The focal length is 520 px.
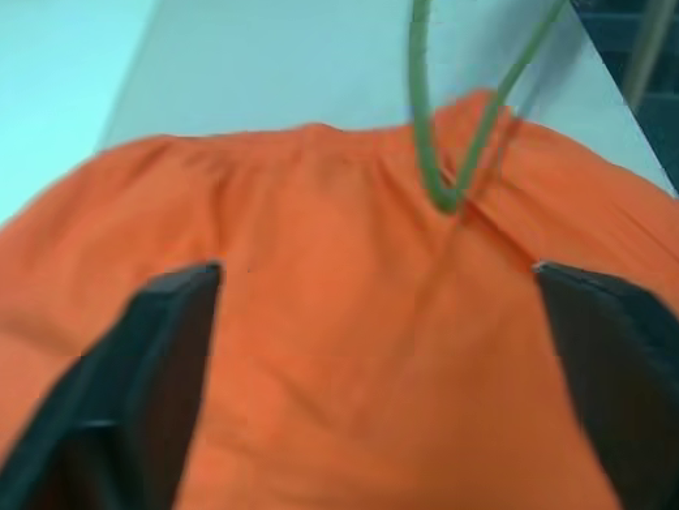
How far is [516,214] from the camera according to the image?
10.51 inches

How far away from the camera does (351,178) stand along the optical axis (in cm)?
29.9

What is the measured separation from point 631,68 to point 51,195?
32.02 inches

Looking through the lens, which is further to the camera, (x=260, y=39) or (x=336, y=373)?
(x=260, y=39)

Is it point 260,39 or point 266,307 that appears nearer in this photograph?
point 266,307

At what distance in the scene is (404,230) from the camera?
0.890 feet

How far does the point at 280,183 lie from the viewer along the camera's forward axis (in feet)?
1.001

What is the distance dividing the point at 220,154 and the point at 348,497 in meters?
0.225

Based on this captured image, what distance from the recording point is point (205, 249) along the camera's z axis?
29.5cm

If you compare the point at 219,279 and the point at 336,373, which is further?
the point at 336,373

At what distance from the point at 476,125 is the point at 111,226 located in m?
0.231

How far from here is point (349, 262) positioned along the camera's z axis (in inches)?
10.34

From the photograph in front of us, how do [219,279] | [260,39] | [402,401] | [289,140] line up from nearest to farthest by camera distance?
[219,279], [402,401], [289,140], [260,39]

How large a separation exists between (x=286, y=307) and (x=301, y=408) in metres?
0.051

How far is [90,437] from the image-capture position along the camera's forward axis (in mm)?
62

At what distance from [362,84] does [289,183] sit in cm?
14.1

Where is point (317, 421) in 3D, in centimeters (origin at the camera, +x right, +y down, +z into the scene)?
(-1.0, 7.5, 23.2)

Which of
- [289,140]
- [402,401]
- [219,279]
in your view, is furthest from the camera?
[289,140]

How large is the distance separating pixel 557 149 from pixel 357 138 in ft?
0.400

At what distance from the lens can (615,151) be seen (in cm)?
31.0

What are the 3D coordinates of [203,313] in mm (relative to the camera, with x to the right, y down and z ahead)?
(-24, 10, 92)

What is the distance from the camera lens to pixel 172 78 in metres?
0.459

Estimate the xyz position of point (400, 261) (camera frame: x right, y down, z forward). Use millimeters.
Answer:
(30, 3, 260)
